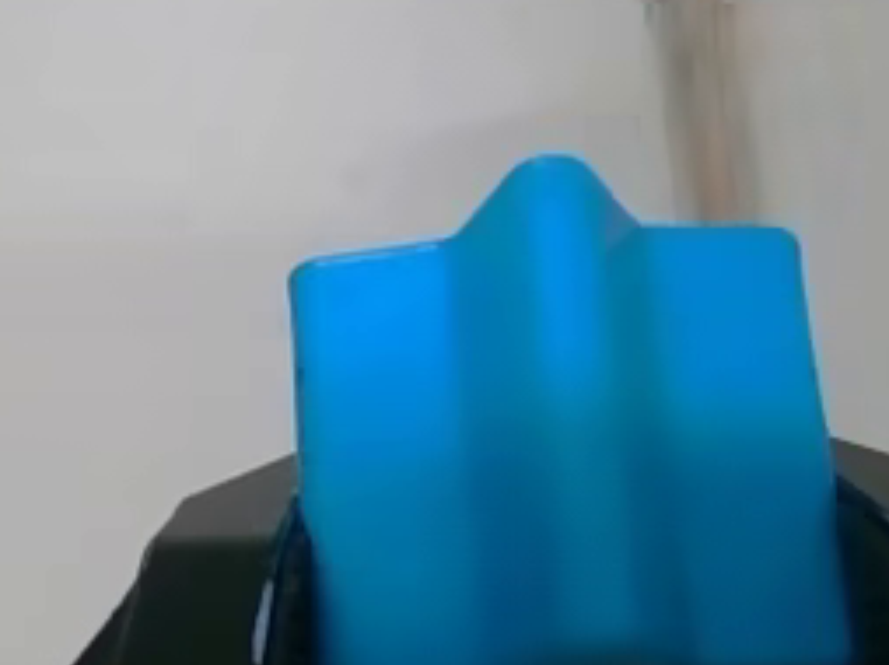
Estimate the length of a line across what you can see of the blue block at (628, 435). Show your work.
Real size: about 3.0 cm
Opposite edges: (301, 470), (820, 415)
Apparent size = sqrt((820 - 301)^2 + (470 - 415)^2) = 522 px
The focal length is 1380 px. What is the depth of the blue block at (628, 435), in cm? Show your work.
Depth = focal length * real size / apparent size = 1380 * 3.0 / 522 = 7.9 cm
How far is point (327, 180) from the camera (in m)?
0.113
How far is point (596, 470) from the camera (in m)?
0.073
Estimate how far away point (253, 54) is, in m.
0.117
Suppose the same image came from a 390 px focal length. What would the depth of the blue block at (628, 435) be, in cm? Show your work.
Depth = focal length * real size / apparent size = 390 * 3.0 / 522 = 2.2 cm
